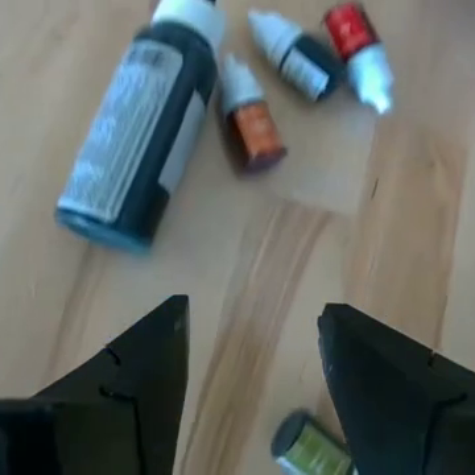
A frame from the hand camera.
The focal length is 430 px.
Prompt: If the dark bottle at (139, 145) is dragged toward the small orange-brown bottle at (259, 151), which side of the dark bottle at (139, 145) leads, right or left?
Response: right

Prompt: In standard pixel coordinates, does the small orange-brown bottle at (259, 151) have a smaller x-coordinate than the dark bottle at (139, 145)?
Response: no

